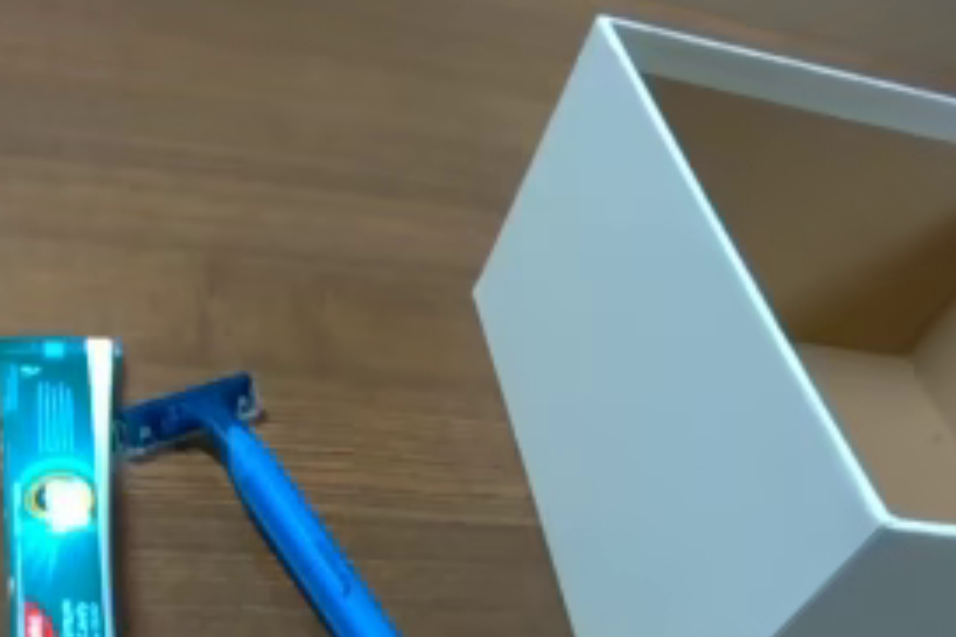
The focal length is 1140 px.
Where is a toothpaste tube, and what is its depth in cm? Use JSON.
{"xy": [54, 372], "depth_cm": 28.9}
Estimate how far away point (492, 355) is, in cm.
36.4
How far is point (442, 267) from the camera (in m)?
0.390
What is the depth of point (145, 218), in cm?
36.3
